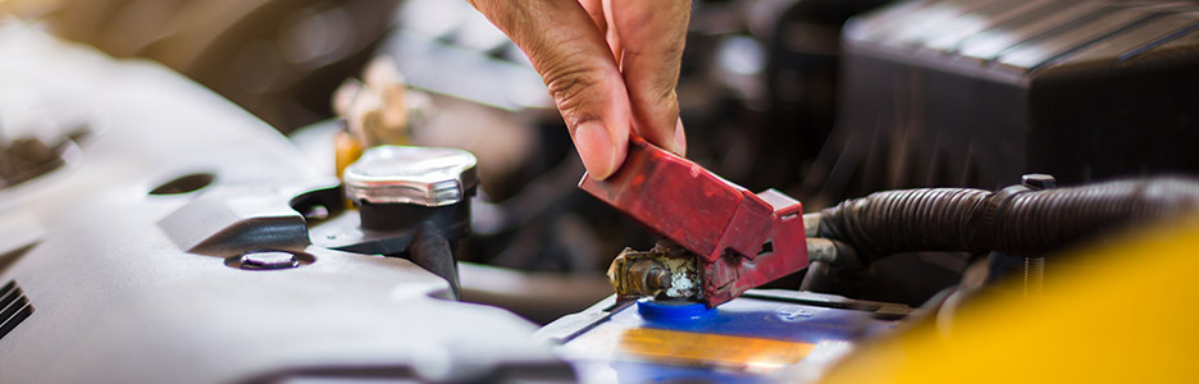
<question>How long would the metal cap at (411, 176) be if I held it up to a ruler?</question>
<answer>5.0cm</answer>
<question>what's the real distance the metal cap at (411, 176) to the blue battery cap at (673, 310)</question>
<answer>11.6cm</answer>
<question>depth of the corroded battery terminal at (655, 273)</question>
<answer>51.9cm</answer>
